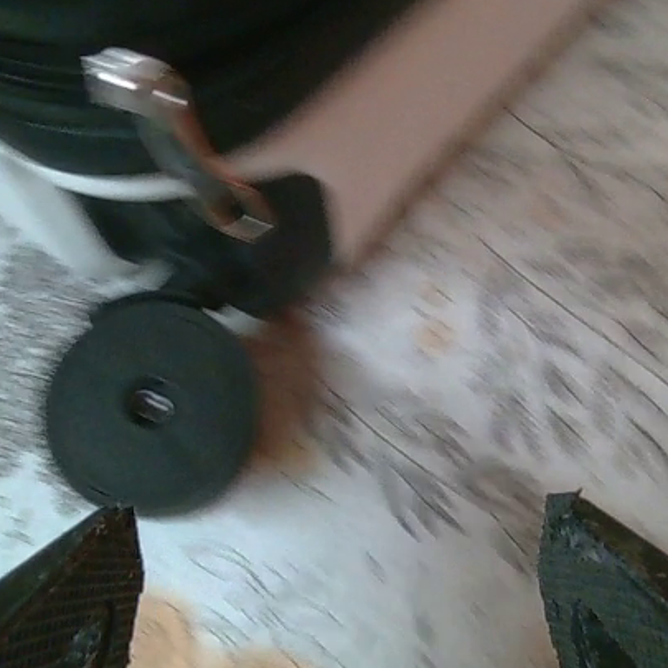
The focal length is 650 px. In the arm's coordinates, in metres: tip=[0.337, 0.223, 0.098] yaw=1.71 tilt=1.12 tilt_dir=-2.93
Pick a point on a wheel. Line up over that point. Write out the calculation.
Wheel: at (150, 403)
Going straight down, the gripper lands at: (393, 647)
Gap right in the image: about -0.056 m
Gap up in the image: about 0.051 m
Image right, in the arm's axes = (cos(yaw), sin(yaw)) = (cos(1.71), sin(1.71)) = (-0.139, 0.990)
Image up, in the arm's axes = (-sin(yaw), cos(yaw)) = (-0.990, -0.139)
Move = gap right * image right + gap up * image up = -0.056 * (-0.139, 0.990) + 0.051 * (-0.990, -0.139) = (-0.043, -0.063) m
Target = tip + move = (0.337, 0.223) + (-0.043, -0.063) = (0.294, 0.160) m
Length of the move = sqrt((-0.043)^2 + (-0.063)^2) = 0.076 m
Already lined up (within 0.02 m)? 0.076 >= 0.02, so no
